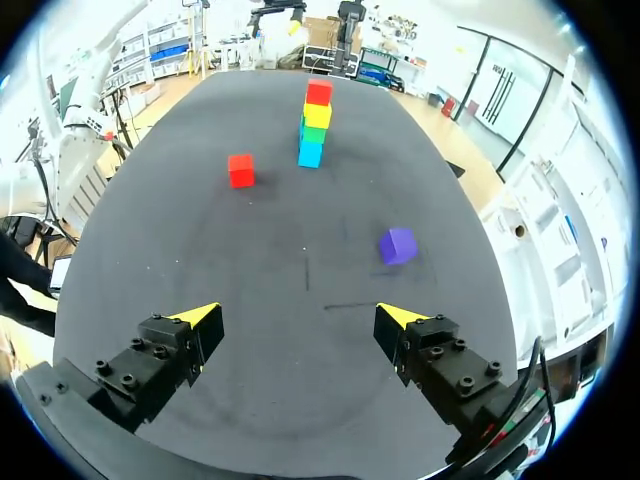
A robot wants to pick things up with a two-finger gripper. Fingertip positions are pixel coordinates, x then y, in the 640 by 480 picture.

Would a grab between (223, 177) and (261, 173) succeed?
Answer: Yes

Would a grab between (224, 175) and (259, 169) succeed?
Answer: Yes

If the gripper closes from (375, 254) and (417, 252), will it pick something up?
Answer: Yes

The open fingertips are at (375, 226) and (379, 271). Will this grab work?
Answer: No

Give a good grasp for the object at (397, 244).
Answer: [[367, 253], [418, 242]]

